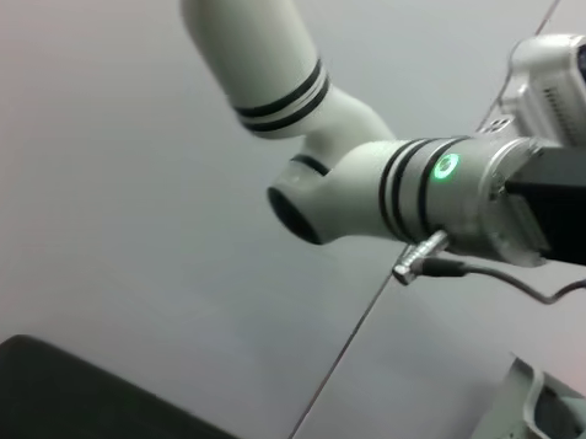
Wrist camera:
1. How much further from the camera does the spot at <175, 347> appear to be than the spot at <297, 63>? (in inches) A rough figure will do.
The spot at <175, 347> sits 10 inches further back.
2. How far back from the lens is the spot at <318, 130>? (in inches) A rough figure will do.
About 17 inches from the camera.
3. Range to the spot at <211, 90>? (in inches) A rough figure will do.
The camera is 24 inches from the spot at <211, 90>.
4. How far back from the lens is the spot at <386, 293>? (in inches) A rough figure will do.
Its depth is about 26 inches.
5. From where this photo was taken, how far away is the spot at <135, 17>? (in inches) A rough figure will do.
Estimated at 24 inches.
